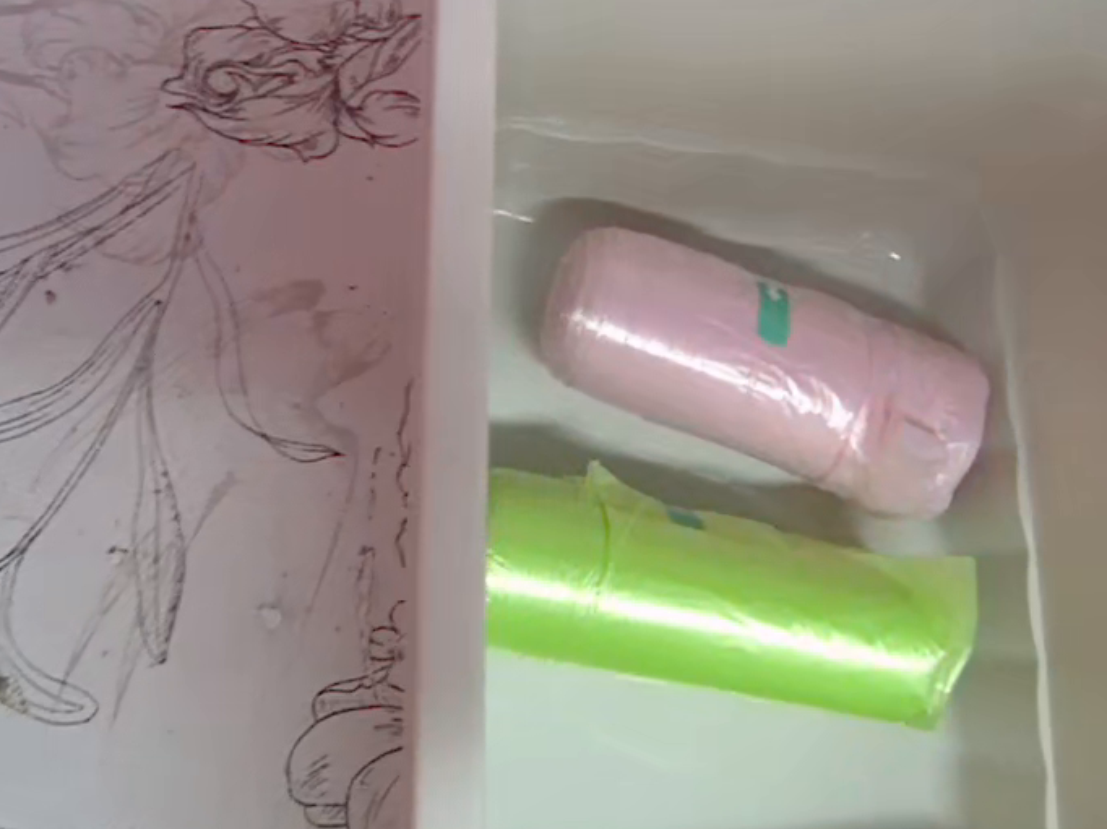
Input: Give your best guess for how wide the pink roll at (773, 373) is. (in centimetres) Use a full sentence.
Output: Edge to edge, the pink roll at (773, 373) spans 4.9 cm.
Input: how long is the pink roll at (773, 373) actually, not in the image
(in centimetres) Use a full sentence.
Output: Judging from the image, the pink roll at (773, 373) is about 13.7 cm long.
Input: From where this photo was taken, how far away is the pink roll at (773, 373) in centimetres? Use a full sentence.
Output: Seen from the camera, the pink roll at (773, 373) lies at a depth of 31.6 cm.
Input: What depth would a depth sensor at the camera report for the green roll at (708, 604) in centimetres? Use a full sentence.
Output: The distance between the lens and the green roll at (708, 604) is 29.4 cm.
